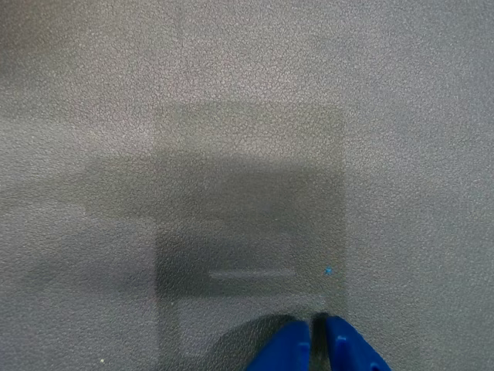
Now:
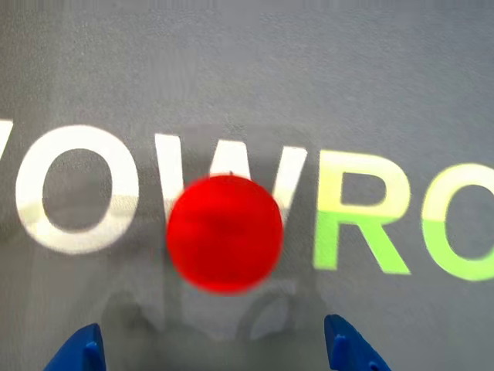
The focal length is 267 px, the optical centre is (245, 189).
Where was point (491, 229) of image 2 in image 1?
out of view
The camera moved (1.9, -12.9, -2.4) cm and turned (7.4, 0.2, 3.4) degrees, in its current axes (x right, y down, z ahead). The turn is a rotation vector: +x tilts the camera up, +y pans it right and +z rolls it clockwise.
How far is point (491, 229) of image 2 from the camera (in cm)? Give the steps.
In image 1: out of view, so can't triangulate
Estimated depth ≈ 11.6 cm
